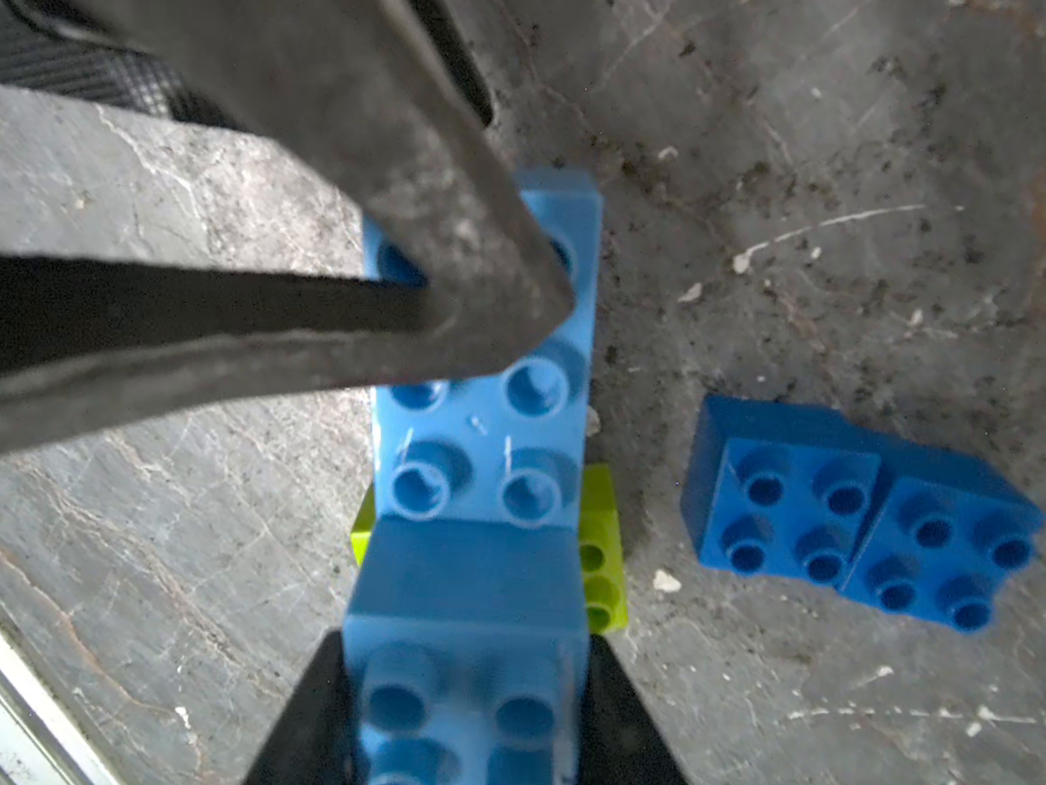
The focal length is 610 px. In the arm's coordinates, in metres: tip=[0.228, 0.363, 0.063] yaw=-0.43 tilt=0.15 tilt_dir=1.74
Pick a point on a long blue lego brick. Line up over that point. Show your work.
Long blue lego brick: at (466, 634)
Where the gripper would land: (480, 662)
Gap right in the picture ≈ -0.001 m
Gap up in the picture ≈ 0.018 m
Picture right, in the arm's axes = (cos(yaw), sin(yaw)) = (cos(-0.43), sin(-0.43)) = (0.909, -0.417)
Picture up, in the arm's axes = (-sin(yaw), cos(yaw)) = (0.417, 0.909)
Move = gap right × picture right + gap up × picture up = -0.001 × (0.909, -0.417) + 0.018 × (0.417, 0.909) = (0.007, 0.017) m
Goal = tip + move = (0.228, 0.363) + (0.007, 0.017) = (0.235, 0.380) m
Distance to move = √(0.007² + 0.017²) = 0.018 m
Lined up before moving (within 0.02 m)? 0.018 < 0.02, so yes
